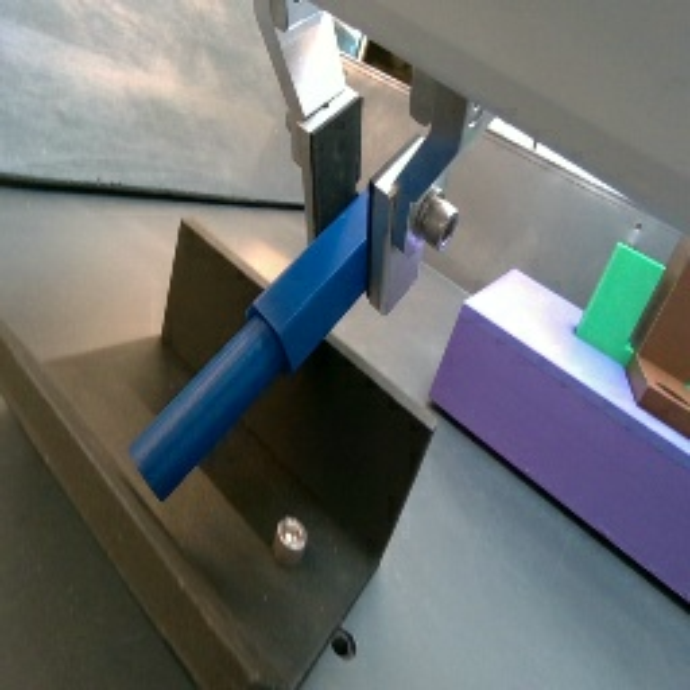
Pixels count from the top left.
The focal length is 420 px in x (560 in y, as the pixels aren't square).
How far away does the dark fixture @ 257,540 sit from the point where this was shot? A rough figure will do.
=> The depth is 13 cm.
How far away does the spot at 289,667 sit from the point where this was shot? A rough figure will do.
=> The depth is 11 cm.
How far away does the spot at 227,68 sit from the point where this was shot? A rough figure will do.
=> The depth is 43 cm.
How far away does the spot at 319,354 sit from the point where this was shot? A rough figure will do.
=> The depth is 15 cm.
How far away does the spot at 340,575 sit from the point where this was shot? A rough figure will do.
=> The depth is 13 cm.
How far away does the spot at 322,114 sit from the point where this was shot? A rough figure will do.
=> The depth is 13 cm.
